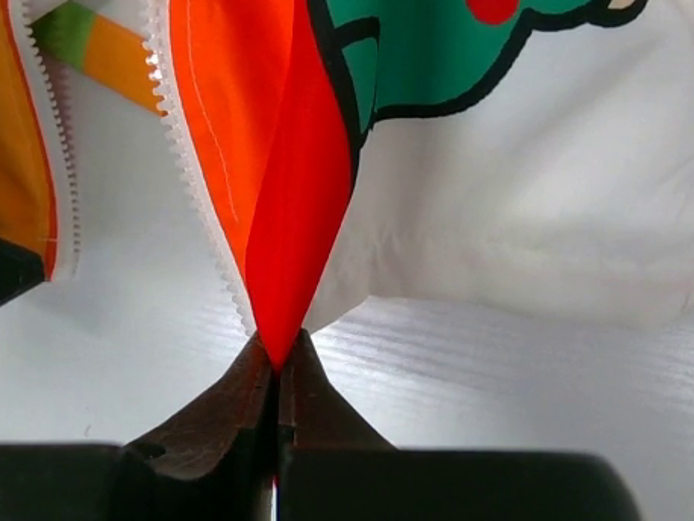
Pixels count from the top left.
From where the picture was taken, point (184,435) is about 80 mm away.
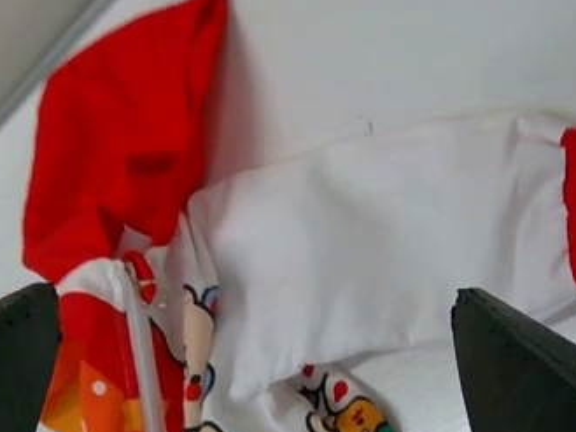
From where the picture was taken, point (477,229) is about 363 mm away.
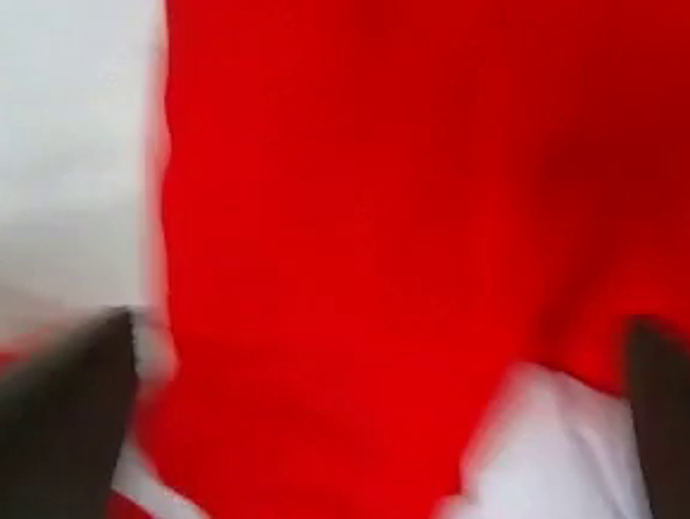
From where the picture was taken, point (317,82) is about 289 mm away.
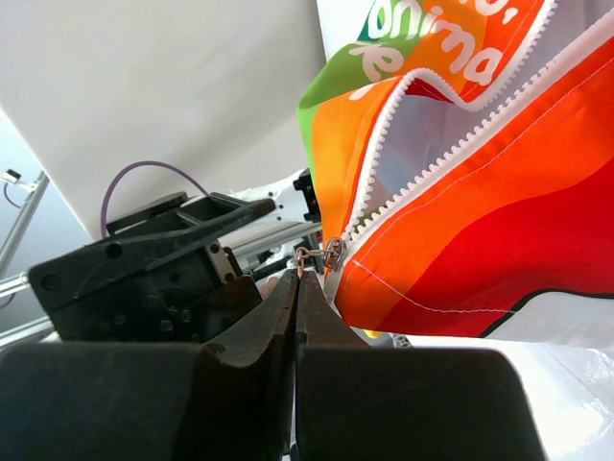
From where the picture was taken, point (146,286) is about 208 mm away.
